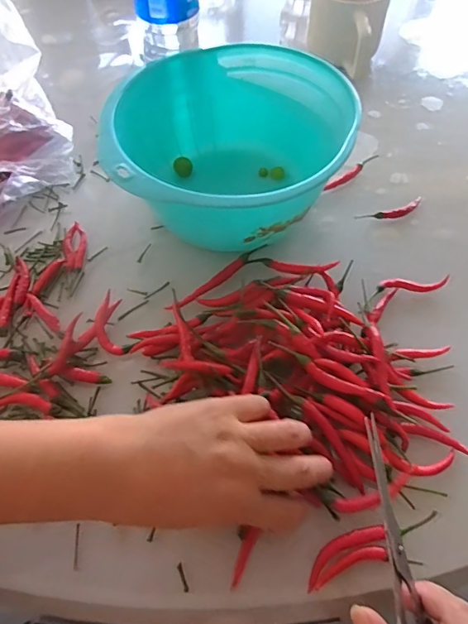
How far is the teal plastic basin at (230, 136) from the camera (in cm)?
44.5
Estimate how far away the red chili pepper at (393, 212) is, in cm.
47.2
